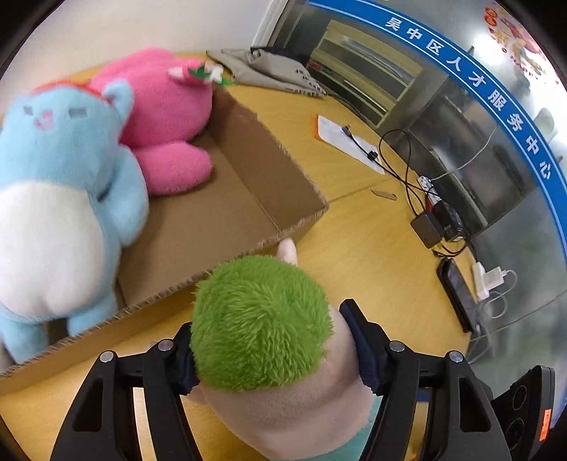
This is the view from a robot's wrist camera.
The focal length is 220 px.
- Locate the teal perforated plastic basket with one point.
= Not found
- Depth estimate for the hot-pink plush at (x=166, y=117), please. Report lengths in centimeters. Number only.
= 17.2
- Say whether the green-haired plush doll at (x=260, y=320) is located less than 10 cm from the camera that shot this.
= Yes
